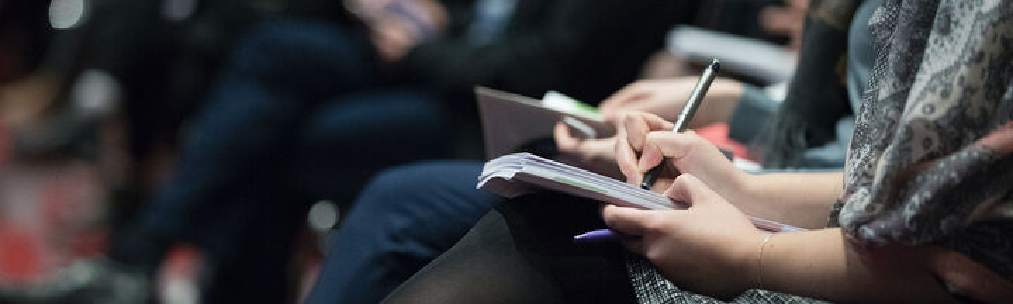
Q: How long is the paper notepad on lap located at (577,185), measured along its longest visible side? Round it.
A: Around 0.3 m long.
Q: what depth is the paper notepad on lap located at (577,185) at
Round it.
A: Close to 1.3 m.
